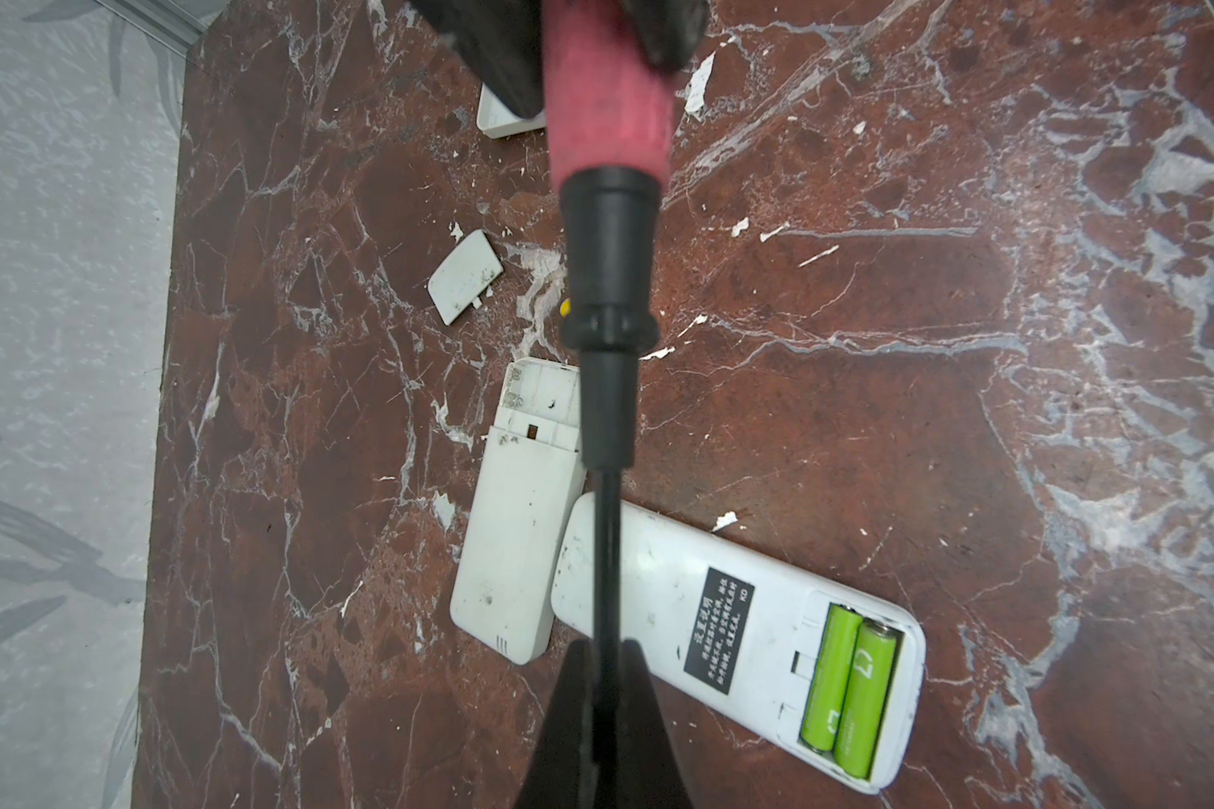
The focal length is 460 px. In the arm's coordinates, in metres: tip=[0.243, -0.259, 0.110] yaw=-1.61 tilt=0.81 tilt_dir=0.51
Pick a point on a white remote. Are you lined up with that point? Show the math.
White remote: at (666, 578)
Spot straight below the gripper: (719, 598)
Gap right in the picture ≈ -0.020 m
Gap up in the picture ≈ 0.005 m
Picture right, in the arm's axes = (cos(yaw), sin(yaw)) = (cos(-1.61), sin(-1.61)) = (-0.039, -0.999)
Picture up, in the arm's axes = (-sin(yaw), cos(yaw)) = (0.999, -0.039)
Move = gap right * picture right + gap up * picture up = -0.020 * (-0.039, -0.999) + 0.005 * (0.999, -0.039) = (0.006, 0.020) m
Target = tip + move = (0.243, -0.259) + (0.006, 0.020) = (0.249, -0.239) m
Length of the move = sqrt(0.006^2 + 0.020^2) = 0.021 m
Lined up (within 0.02 m)? 0.021 >= 0.02, so no
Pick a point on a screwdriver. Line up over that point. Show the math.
Screwdriver: at (611, 233)
Spot straight below the gripper: (719, 598)
Gap right in the picture ≈ 0.021 m, ignoring height (the point only appears left of the landing spot because of the viewpoint)
Gap up in the picture ≈ 0.068 m
Picture right, in the arm's axes = (cos(yaw), sin(yaw)) = (cos(-1.61), sin(-1.61)) = (-0.039, -0.999)
Picture up, in the arm's axes = (-sin(yaw), cos(yaw)) = (0.999, -0.039)
Move = gap right * picture right + gap up * picture up = 0.021 * (-0.039, -0.999) + 0.068 * (0.999, -0.039) = (0.067, -0.024) m
Target = tip + move = (0.243, -0.259) + (0.067, -0.024) = (0.310, -0.283) m
Length of the move = sqrt(0.067^2 + (-0.024)^2) = 0.071 m
Lined up to begin with (within 0.02 m)? 0.071 >= 0.02, so no
